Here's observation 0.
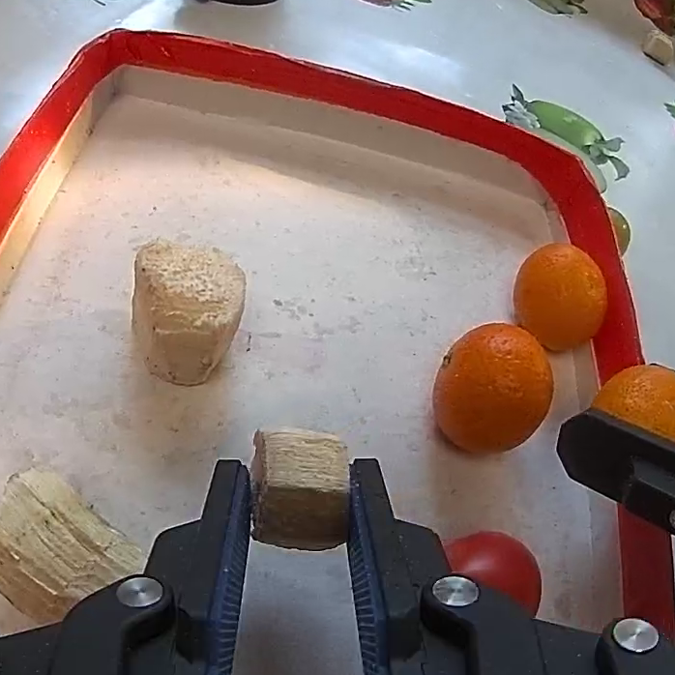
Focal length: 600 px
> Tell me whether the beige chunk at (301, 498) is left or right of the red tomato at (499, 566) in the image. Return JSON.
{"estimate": "left"}
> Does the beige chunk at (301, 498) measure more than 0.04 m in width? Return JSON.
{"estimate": false}
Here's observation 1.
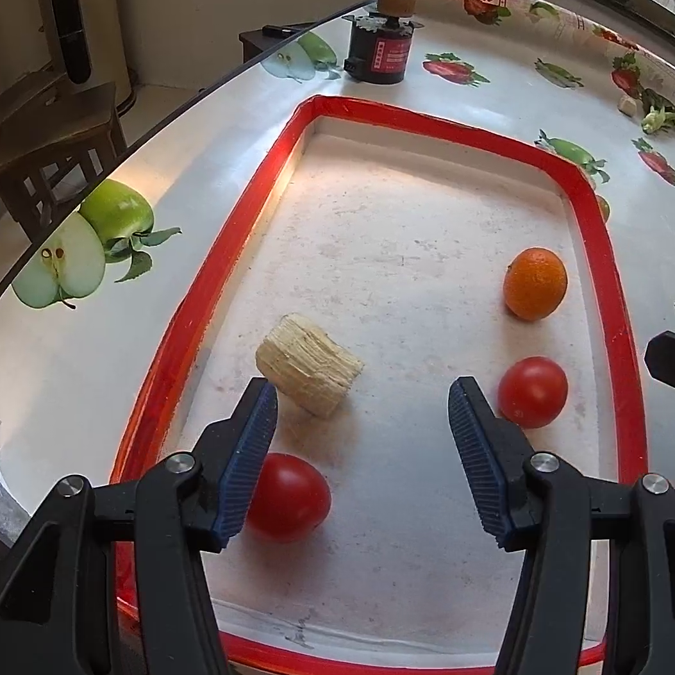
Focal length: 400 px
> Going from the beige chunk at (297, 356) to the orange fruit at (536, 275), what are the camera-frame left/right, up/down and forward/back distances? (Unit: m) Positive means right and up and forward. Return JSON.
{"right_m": 0.107, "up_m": 0.030, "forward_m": 0.034}
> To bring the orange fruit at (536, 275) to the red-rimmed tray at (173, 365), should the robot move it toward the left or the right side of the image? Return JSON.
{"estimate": "left"}
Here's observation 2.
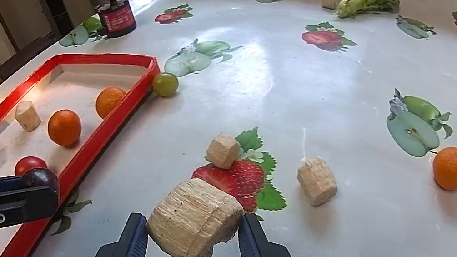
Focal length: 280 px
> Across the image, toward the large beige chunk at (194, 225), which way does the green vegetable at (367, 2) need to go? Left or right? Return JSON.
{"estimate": "left"}
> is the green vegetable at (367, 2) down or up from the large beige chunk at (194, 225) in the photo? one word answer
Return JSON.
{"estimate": "up"}
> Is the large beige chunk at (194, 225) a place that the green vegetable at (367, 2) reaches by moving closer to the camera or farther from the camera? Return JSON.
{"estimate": "closer"}
